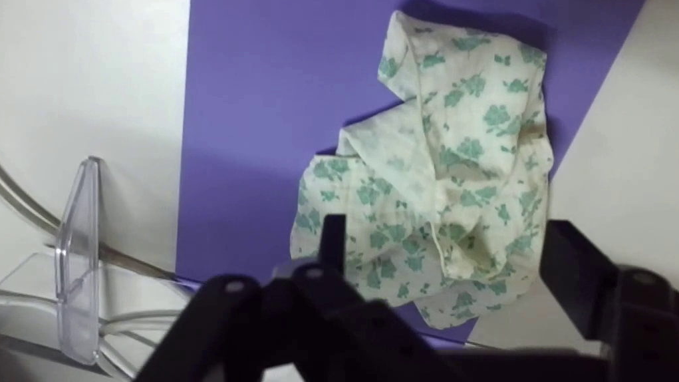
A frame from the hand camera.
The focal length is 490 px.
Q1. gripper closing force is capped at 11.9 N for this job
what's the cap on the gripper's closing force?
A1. the closing force is capped at 11.9 N.

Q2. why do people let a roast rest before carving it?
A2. resting helps the meat hold on to its juices so less runs out when it's cut.

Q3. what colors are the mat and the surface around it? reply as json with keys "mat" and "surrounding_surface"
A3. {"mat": "purple", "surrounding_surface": "white"}

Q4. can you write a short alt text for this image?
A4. a crumpled piece of floral fabric lies beneath a black robotic gripper.

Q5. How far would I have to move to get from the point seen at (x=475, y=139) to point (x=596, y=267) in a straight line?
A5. 19.0 centimetres

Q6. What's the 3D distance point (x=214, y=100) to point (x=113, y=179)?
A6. 11.1 centimetres

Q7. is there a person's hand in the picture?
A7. no, none in view

